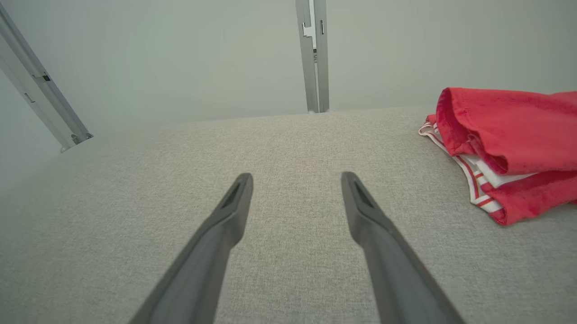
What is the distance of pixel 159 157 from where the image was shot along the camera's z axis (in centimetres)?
38.3

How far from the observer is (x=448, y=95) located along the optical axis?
27.3 cm

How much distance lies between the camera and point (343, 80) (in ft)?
2.278

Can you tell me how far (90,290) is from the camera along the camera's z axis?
0.210m

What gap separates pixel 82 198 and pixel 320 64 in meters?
0.644

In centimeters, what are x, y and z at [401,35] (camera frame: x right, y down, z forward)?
(31.0, -34.1, 59.4)

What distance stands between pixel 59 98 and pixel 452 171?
1282 mm

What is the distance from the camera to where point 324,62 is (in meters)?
0.669

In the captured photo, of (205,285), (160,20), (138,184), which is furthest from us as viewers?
(160,20)

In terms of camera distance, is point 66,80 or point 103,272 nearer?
point 103,272

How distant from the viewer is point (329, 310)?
17.0 centimetres

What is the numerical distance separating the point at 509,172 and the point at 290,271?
0.209 metres

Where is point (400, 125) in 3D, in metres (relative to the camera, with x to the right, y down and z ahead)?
(0.185, -0.058, 0.362)

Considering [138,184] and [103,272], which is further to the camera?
[138,184]

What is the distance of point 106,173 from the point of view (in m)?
0.371

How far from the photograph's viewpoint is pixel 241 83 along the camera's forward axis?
0.743 metres

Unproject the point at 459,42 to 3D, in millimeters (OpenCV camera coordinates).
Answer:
(461, -318, 577)

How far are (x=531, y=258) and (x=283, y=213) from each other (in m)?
0.219

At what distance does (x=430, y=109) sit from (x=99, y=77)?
3.475ft

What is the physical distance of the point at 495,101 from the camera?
9.99 inches

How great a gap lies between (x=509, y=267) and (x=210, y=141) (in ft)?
1.365

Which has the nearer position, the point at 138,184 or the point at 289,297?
the point at 289,297

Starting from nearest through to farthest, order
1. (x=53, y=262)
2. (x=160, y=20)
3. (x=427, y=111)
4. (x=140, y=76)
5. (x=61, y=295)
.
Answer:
(x=61, y=295) < (x=53, y=262) < (x=427, y=111) < (x=160, y=20) < (x=140, y=76)
